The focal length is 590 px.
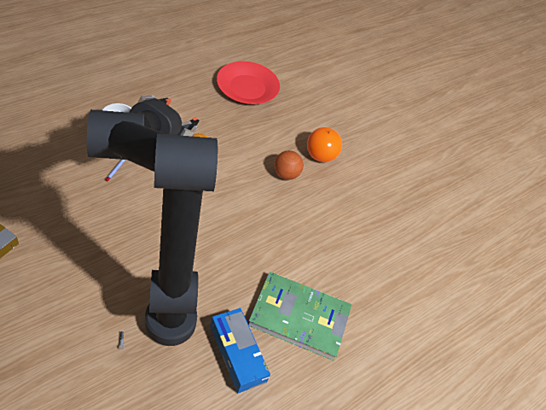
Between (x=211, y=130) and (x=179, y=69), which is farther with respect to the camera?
(x=179, y=69)

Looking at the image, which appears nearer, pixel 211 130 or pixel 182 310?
pixel 182 310

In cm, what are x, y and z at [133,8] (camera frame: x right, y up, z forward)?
(-39.3, 55.4, 164.3)

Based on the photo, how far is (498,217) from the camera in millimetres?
1401

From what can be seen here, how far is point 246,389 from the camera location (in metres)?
1.029

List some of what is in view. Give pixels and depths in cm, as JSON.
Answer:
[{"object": "ball", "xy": [288, 165], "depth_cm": 130.3}, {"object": "plate", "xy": [248, 82], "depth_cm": 153.1}, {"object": "book", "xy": [300, 315], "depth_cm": 112.1}]

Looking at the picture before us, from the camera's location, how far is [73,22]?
1.558 metres

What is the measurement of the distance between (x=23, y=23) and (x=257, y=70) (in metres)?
0.623

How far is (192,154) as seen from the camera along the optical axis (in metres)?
0.736

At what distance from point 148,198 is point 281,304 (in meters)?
0.368

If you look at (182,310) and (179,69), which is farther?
(179,69)

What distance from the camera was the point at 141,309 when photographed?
1090 mm

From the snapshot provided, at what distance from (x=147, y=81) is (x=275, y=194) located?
0.457 metres

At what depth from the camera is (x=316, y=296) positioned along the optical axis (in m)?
1.153

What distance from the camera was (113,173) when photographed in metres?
1.267

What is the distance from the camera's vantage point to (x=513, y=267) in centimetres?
131.5

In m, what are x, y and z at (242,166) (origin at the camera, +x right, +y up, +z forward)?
(-0.070, 0.090, 1.354)

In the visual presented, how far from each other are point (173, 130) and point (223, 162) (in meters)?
0.344
